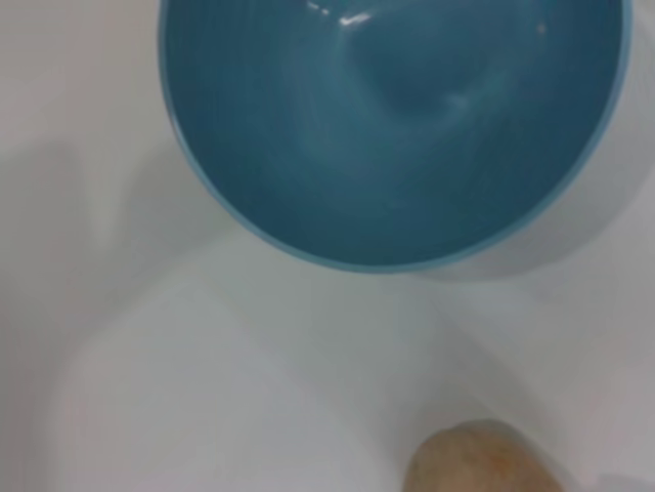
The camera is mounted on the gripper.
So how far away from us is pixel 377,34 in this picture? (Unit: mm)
About 310 millimeters.

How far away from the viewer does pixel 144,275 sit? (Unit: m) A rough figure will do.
About 0.31 meters.

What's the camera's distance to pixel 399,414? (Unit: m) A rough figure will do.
About 0.26 meters.

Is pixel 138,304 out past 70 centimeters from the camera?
Nope.

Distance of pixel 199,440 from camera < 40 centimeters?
Yep.

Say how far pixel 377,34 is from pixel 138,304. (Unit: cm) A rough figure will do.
About 18 centimeters.

